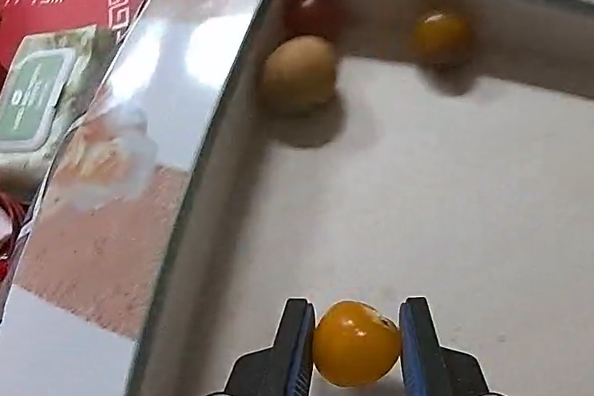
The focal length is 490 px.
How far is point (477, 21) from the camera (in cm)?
17.7
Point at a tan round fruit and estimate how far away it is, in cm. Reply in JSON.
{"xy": [296, 81], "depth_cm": 15.9}
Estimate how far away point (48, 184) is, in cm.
17.0
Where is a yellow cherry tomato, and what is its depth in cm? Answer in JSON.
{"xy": [354, 341], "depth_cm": 10.9}
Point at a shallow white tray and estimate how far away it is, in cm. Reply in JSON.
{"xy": [496, 193], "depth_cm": 16.4}
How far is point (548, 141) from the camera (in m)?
0.172
